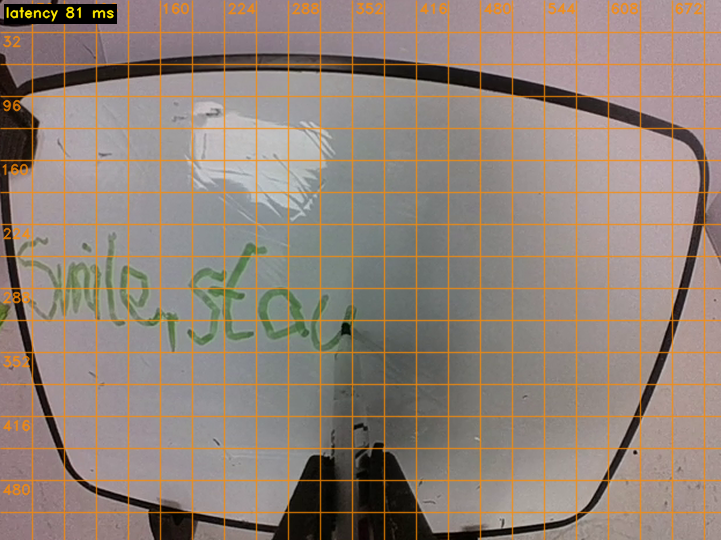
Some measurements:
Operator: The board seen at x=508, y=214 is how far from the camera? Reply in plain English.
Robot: From the viewpoint of this photo, the board seen at x=508, y=214 is 12.4 cm away.
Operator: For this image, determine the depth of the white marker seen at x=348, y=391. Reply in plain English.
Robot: The range from the camera to the white marker seen at x=348, y=391 is 11.2 cm.
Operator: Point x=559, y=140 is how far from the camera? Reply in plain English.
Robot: Point x=559, y=140 lies at roughly 11.7 cm from the camera.
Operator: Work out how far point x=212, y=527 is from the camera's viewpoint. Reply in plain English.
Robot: The z-distance from the camera to point x=212, y=527 is 18.3 cm.
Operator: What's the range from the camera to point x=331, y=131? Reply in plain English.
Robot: Point x=331, y=131 has a depth from the camera of 11.6 cm.
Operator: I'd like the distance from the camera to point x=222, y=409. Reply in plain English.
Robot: From where the picture was taken, point x=222, y=409 is about 14.4 cm away.
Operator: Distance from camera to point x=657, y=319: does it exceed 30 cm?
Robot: nope
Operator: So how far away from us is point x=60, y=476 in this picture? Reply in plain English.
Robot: Seen from the camera, point x=60, y=476 lies at a depth of 18.3 cm.
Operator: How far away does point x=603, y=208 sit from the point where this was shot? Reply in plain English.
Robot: From the lens, point x=603, y=208 is about 12.3 cm away.
